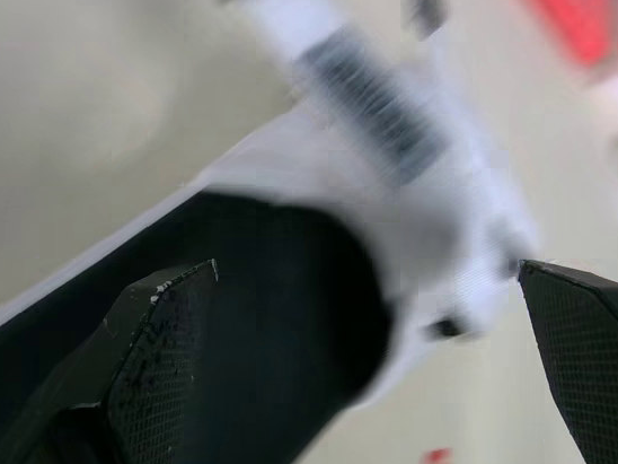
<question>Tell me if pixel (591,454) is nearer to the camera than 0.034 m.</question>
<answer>No.</answer>
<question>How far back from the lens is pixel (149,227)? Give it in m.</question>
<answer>0.140</answer>
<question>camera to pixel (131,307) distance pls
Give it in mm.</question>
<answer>71</answer>
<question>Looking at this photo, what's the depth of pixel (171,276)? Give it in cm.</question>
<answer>8.2</answer>
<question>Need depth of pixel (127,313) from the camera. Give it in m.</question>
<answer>0.070</answer>
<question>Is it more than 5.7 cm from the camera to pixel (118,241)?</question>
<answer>Yes.</answer>
